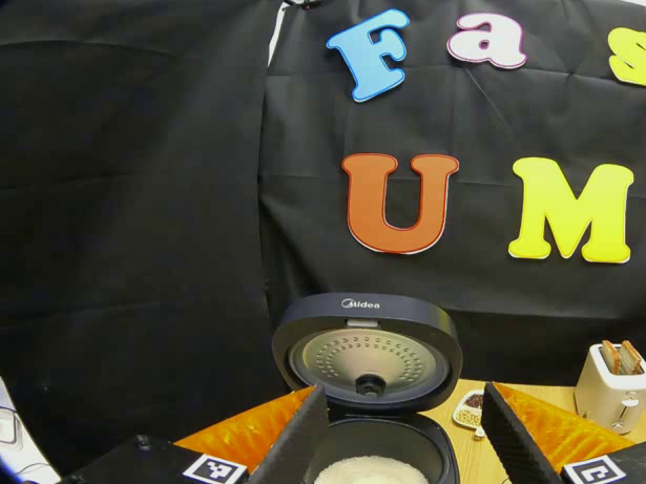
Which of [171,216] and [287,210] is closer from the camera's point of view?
[171,216]

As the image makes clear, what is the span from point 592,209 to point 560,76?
0.425 meters

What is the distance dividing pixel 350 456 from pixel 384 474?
6.2 centimetres

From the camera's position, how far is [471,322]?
30.86 inches

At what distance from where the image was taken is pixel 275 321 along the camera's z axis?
102.0cm

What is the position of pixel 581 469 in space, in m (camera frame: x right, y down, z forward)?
(0.058, 0.067, 0.046)

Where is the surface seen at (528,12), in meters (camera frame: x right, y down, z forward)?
(0.521, -0.785, 0.615)

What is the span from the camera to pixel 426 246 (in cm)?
83.0

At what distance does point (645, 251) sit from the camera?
550 mm

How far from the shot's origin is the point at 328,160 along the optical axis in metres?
0.912

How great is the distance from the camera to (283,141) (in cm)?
93.3

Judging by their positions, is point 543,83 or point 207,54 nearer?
point 543,83

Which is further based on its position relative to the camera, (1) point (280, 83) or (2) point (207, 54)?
(1) point (280, 83)

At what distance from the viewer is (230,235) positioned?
2.970 ft

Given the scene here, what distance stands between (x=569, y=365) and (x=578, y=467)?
0.906 m

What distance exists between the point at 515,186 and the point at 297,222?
0.593 meters

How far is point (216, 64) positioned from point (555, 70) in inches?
36.07

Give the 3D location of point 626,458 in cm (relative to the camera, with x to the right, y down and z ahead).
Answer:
(7.2, 6.7, 4.1)

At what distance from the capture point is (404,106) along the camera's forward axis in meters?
0.829

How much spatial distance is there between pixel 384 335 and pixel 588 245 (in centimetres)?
67.1

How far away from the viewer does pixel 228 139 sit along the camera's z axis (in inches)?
33.96
